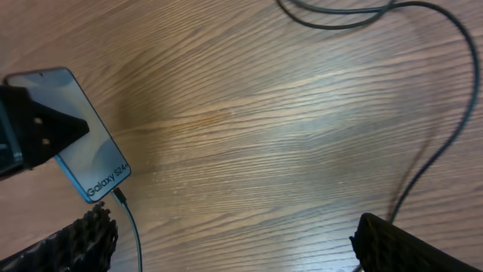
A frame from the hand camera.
How big is the sideways gap from the hand to the phone, and which way in m? Return JSON. Use signs: + is right.
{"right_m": -0.178}

remaining end effector advance to the phone in m? Return JSON.
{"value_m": 0.181}

